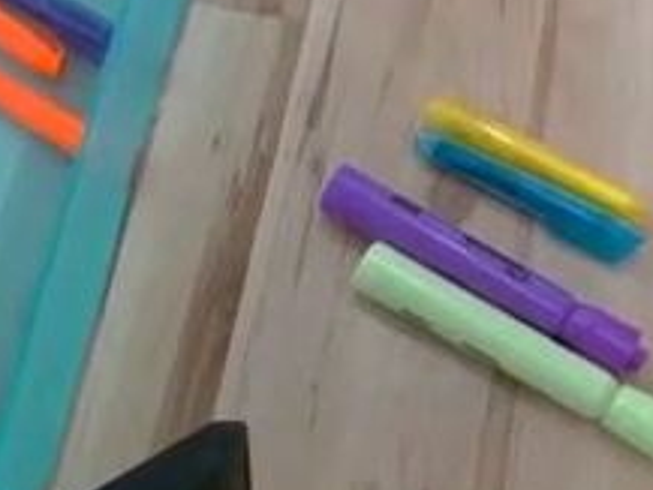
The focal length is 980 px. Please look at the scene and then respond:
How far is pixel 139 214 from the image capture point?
34.9cm

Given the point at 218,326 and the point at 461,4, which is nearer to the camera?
the point at 218,326

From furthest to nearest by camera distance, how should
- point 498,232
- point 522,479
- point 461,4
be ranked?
point 461,4, point 498,232, point 522,479

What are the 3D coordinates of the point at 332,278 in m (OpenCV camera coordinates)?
(0.003, 0.012, 0.338)

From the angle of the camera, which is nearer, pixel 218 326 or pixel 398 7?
pixel 218 326

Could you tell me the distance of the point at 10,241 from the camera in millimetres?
346

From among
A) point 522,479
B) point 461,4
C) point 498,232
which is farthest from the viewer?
point 461,4

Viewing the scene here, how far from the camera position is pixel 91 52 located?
0.368 metres

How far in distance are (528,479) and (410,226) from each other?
0.302 feet

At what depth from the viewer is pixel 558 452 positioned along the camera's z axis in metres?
0.312

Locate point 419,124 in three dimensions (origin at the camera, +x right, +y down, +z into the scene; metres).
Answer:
(0.035, -0.044, 0.359)

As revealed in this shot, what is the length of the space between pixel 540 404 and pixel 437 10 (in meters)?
0.157

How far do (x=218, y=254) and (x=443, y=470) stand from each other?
107mm

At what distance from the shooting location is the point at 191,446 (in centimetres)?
9.9

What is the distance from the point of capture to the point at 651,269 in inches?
13.17

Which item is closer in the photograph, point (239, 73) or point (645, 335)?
point (645, 335)

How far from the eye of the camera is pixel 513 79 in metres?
0.364

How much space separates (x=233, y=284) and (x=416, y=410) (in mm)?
76

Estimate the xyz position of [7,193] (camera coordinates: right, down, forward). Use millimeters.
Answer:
(-109, -17, 353)

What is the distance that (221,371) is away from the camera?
32.7cm

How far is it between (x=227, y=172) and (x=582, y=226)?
0.415ft

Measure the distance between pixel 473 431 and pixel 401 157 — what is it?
102mm

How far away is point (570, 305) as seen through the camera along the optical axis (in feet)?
1.035
